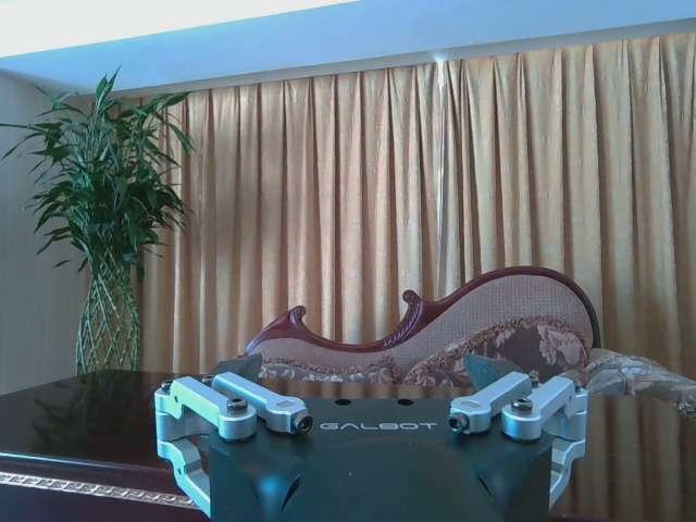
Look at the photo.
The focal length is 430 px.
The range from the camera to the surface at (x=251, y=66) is 253.2 cm.
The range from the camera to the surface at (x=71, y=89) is 276.6 cm.
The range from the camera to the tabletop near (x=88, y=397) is 77.0 cm.
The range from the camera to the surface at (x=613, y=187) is 235.7 cm.
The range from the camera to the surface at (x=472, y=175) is 254.8 cm.
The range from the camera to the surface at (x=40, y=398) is 76.4 cm.
